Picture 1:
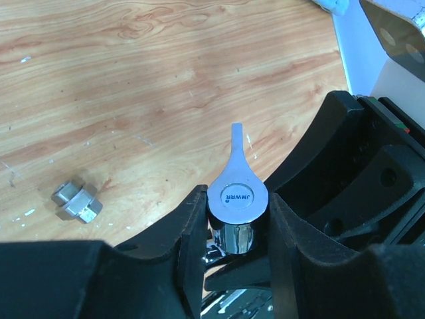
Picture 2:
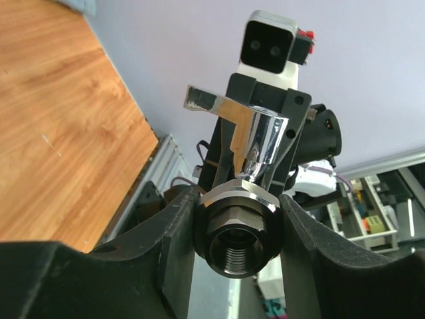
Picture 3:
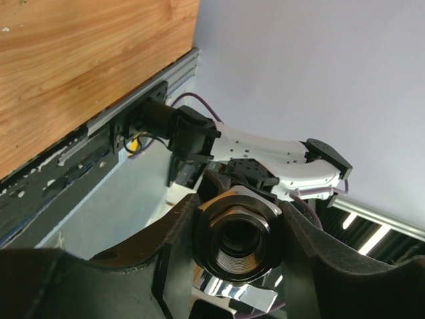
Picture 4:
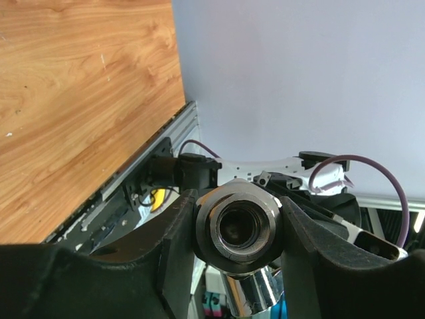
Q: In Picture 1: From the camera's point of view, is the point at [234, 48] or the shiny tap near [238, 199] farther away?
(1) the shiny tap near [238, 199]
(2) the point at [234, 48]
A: 2
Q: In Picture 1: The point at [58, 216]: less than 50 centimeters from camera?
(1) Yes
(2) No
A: 1
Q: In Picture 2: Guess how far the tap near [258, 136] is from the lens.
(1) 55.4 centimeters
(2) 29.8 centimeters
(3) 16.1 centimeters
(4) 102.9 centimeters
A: 3
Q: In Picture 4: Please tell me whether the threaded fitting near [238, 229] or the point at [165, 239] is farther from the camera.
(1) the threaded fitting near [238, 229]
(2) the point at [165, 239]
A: 1
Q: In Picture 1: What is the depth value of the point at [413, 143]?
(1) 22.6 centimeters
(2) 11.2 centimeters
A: 2
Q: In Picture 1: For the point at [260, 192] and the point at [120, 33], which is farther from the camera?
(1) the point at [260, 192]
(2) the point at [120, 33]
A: 2
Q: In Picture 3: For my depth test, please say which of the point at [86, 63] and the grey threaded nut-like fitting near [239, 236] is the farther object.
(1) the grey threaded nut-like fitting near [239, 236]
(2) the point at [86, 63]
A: 2
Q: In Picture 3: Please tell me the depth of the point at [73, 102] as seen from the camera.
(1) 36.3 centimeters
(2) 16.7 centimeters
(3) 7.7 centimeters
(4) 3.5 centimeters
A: 1
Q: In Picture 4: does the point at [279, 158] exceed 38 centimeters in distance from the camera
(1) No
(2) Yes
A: 2
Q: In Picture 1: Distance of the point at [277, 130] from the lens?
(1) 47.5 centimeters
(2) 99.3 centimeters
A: 1
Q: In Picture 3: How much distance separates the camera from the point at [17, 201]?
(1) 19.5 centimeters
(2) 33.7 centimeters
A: 2
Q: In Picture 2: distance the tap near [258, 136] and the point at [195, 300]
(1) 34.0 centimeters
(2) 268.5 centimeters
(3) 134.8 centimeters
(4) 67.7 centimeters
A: 4
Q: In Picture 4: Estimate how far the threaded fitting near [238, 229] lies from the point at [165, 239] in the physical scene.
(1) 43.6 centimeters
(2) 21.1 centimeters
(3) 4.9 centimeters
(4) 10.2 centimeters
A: 3
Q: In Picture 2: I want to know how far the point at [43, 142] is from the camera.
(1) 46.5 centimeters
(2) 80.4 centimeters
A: 1
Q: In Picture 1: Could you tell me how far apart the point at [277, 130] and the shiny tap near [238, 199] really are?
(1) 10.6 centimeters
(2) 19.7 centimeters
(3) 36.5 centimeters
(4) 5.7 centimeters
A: 3
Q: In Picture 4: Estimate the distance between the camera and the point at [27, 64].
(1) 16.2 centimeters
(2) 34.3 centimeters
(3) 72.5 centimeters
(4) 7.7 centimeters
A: 2
